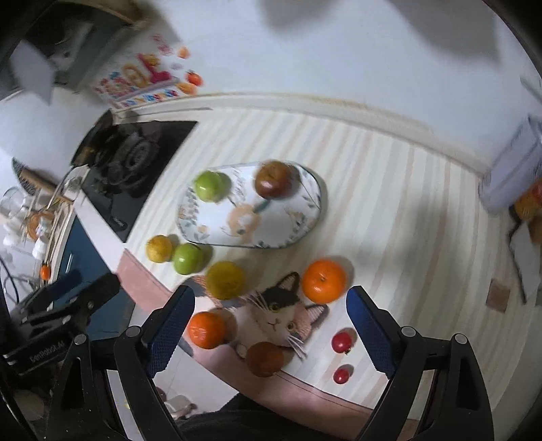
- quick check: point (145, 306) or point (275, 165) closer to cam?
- Point (275, 165)
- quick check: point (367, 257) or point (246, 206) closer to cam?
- Point (367, 257)
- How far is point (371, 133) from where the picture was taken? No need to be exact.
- 36 centimeters
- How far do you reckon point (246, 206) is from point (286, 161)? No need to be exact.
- 12 centimeters
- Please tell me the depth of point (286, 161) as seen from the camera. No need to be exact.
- 39 centimeters
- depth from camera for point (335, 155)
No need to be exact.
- 37 centimeters
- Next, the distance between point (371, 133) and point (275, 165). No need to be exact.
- 22 centimeters
